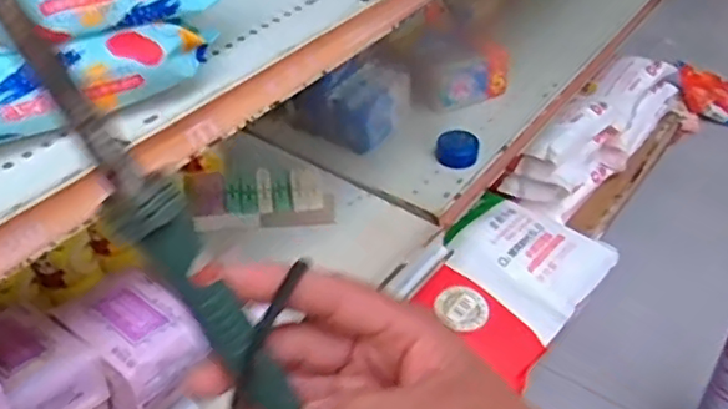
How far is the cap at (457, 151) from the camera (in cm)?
93.5
